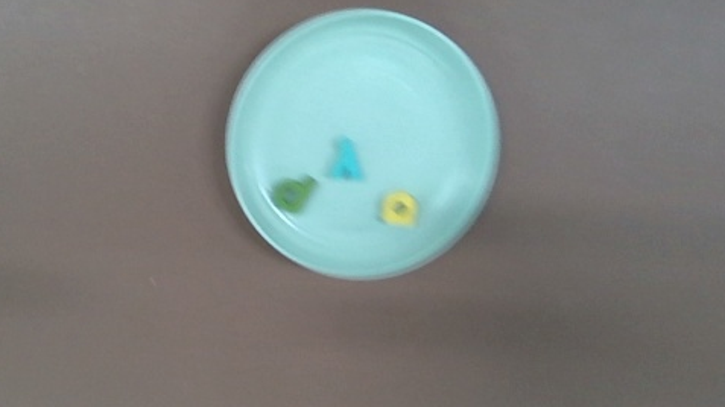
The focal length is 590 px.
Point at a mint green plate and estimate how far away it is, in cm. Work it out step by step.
Pixel: (373, 79)
Endpoints: (267, 48), (458, 239)
Span in the image = sqrt((458 - 267)**2 + (239 - 48)**2) = 270 px
Physical span ~ 20.3 cm
Distance from the camera = focal length * physical span / span in the image = 590 * 20.3 / 270 = 44.4 cm
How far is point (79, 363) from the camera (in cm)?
50.7
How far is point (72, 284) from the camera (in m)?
0.488
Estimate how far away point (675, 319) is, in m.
0.489
